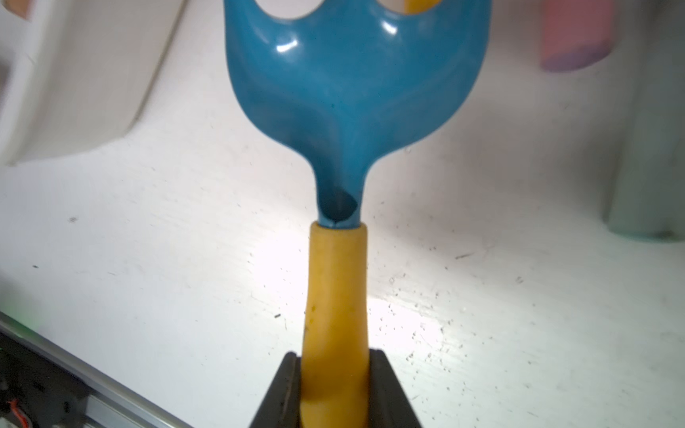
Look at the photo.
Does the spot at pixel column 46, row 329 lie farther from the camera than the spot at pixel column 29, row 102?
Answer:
yes
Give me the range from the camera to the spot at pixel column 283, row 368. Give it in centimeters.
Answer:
about 8.3 centimeters
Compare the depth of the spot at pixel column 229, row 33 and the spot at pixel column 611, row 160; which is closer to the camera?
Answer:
the spot at pixel column 229, row 33
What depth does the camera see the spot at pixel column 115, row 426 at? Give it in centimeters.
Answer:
about 22.8 centimeters
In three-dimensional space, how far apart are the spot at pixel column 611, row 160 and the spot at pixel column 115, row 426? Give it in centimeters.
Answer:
about 40.5 centimeters
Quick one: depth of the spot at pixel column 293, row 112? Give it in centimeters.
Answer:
about 7.9 centimeters
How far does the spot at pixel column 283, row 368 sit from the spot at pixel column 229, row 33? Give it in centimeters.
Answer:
about 9.7 centimeters
